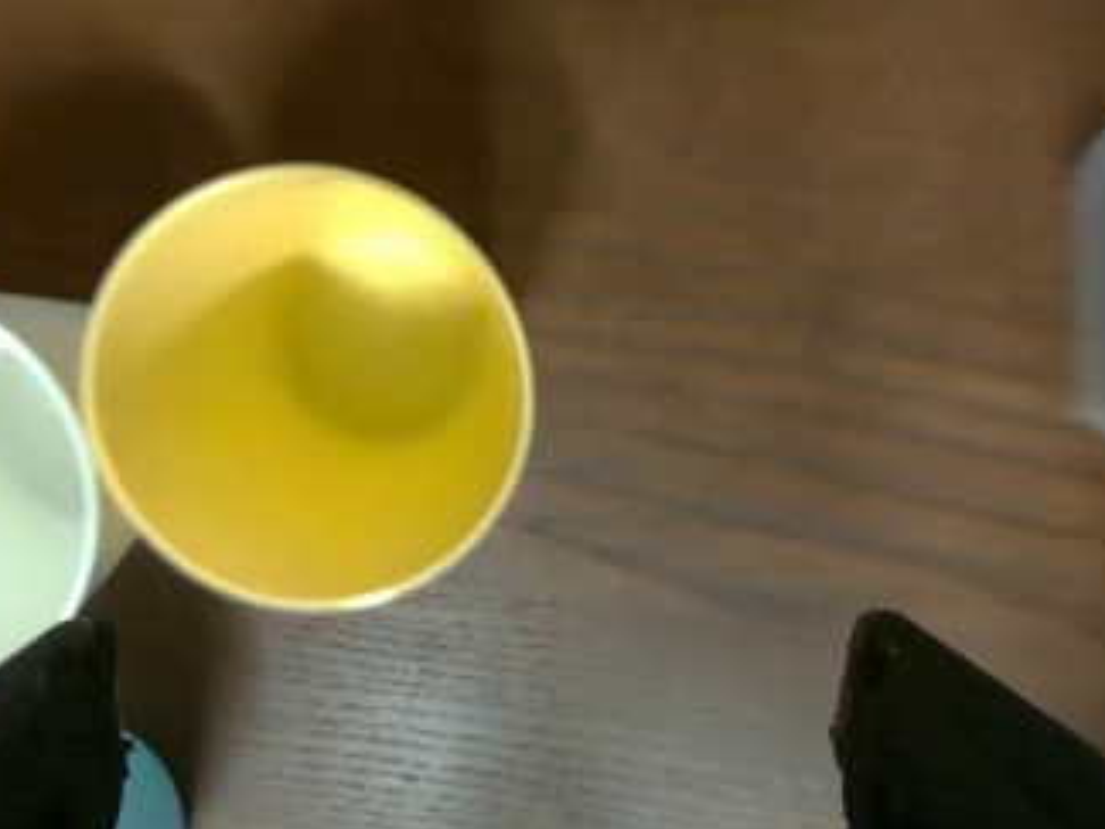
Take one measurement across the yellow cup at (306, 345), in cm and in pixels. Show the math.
Physical size ≈ 7.6 cm
Edges: (306, 165), (306, 608)
Size in pixels = 608 − 165 = 443 px
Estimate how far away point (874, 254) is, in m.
0.26
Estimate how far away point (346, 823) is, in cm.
27.9
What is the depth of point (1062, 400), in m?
0.26
